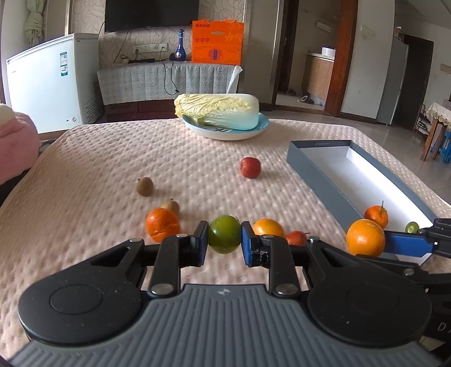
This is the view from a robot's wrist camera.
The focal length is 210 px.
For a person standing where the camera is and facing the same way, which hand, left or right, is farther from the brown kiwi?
right
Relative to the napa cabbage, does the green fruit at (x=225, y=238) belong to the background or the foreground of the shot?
the foreground
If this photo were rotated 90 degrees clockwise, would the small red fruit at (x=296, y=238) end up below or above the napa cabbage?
below
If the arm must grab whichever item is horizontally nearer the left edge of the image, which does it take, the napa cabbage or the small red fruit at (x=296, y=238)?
the napa cabbage
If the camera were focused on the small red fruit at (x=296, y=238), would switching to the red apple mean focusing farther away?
yes
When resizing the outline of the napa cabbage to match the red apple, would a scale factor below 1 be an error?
no
